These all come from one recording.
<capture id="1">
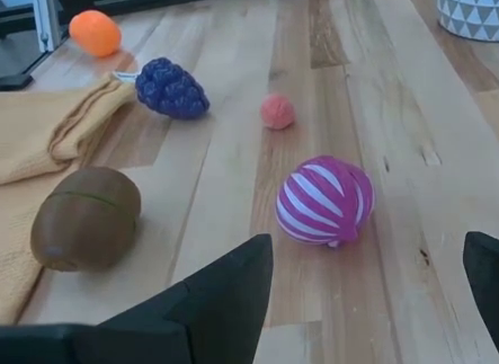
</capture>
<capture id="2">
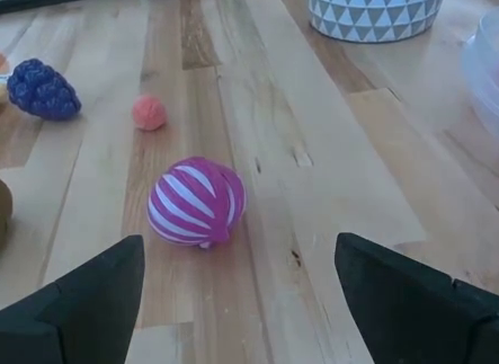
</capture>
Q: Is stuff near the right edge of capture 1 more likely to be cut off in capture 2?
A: no
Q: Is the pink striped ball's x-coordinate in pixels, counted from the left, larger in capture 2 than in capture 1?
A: no
